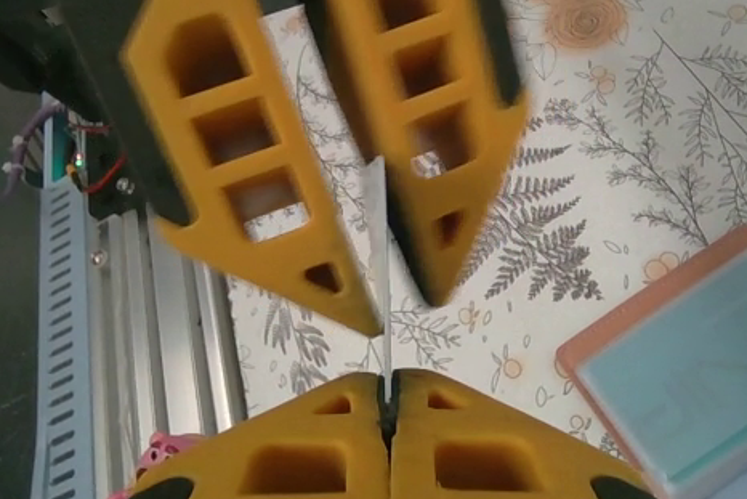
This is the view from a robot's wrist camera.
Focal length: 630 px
[INFO] required lateral move for the teal credit card: right
[INFO] forward distance from fingertips along the gripper's axis to the teal credit card (centimeters): 12.7
